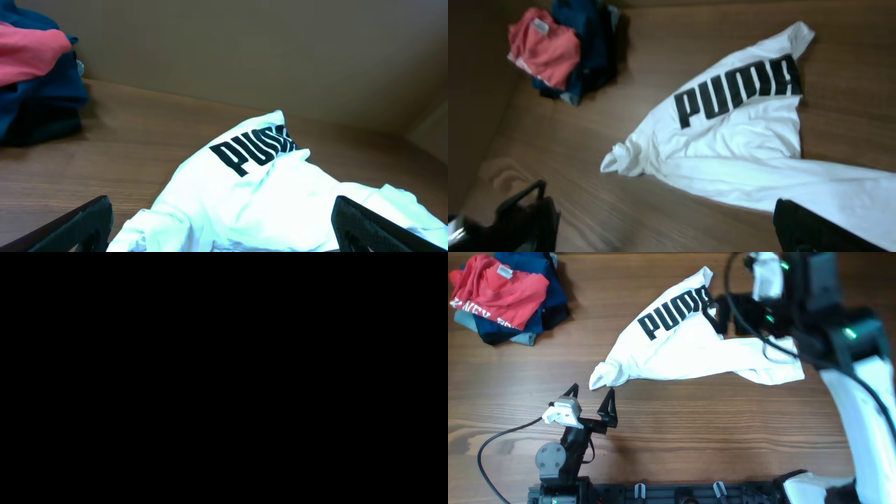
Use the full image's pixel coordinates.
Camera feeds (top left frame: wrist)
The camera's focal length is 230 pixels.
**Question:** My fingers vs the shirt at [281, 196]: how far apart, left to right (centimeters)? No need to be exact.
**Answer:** right 9

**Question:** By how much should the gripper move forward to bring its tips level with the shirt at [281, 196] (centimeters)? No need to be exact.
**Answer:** 21

